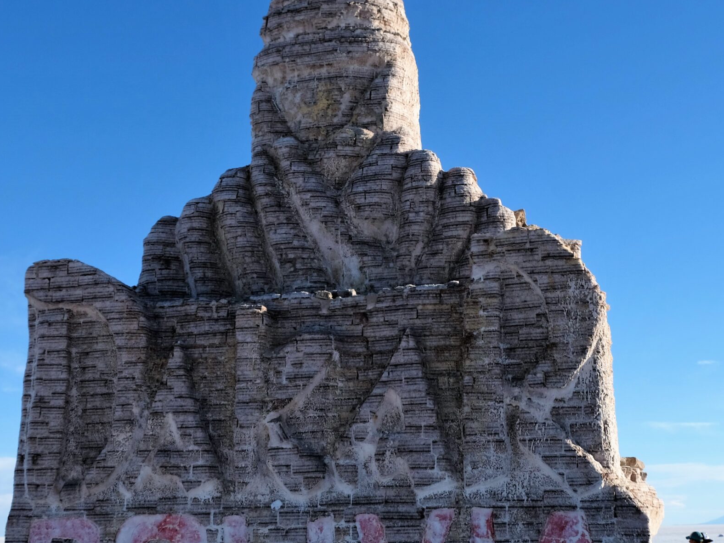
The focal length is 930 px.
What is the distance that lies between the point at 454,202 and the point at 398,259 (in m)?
1.37

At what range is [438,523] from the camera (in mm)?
13706

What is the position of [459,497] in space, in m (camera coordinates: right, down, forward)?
(1.46, 3.39, 13.79)

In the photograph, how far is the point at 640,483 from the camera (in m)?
15.9

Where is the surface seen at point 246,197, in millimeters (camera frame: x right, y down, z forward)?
(-2169, -1379, 17430)

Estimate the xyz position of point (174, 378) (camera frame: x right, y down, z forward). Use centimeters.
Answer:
(-307, 174, 1504)

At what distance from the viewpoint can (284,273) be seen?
16.8 metres

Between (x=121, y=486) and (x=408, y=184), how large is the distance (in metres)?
7.12

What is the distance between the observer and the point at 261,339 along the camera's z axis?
49.1 ft

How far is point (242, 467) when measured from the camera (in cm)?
1435

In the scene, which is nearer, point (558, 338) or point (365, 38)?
point (558, 338)

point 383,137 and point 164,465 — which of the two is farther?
point 383,137

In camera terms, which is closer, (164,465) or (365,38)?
(164,465)

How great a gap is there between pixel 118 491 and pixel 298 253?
5.22 metres

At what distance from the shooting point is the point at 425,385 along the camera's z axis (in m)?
14.4

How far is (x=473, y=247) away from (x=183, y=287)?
230 inches

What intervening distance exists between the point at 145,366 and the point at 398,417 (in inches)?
170

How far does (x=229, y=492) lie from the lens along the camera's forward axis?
14364 millimetres

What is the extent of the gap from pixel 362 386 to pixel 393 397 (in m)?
0.72

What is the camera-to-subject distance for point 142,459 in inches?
579

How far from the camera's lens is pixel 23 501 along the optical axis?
14813mm
